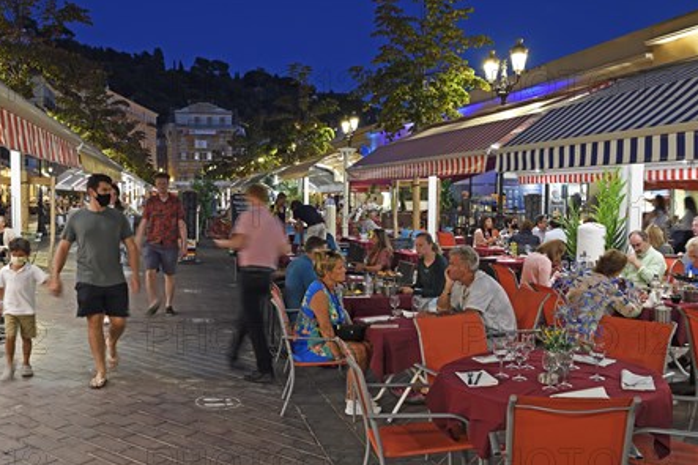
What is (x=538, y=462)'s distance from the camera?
310cm

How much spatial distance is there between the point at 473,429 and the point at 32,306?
452 centimetres

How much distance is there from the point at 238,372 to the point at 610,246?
5.63 meters

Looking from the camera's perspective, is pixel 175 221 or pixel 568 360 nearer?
pixel 568 360

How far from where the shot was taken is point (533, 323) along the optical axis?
21.3ft

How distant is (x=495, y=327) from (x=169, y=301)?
231 inches

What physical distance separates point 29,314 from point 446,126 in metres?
12.6

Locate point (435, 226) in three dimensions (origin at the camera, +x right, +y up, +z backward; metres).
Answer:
(1.64, 0.12, -14.11)

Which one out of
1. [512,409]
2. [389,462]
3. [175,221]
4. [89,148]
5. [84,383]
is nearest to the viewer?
[512,409]

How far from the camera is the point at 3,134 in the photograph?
8.61 m

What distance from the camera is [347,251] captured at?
13.8 m

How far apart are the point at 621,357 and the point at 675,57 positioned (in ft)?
40.9

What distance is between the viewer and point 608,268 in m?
6.46

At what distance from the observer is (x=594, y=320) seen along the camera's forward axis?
417 cm

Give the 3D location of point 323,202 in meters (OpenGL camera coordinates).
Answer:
(-1.19, 1.38, -33.96)

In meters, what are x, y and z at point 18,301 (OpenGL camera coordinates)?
(-2.93, -0.61, -6.29)

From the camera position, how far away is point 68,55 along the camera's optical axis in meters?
21.6

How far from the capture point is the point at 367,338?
574cm

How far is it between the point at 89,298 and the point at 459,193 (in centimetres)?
2562

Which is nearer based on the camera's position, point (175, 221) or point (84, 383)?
point (84, 383)

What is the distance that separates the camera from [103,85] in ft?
104

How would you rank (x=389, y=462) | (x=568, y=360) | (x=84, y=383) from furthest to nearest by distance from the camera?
(x=84, y=383) → (x=389, y=462) → (x=568, y=360)

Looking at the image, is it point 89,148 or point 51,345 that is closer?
point 51,345
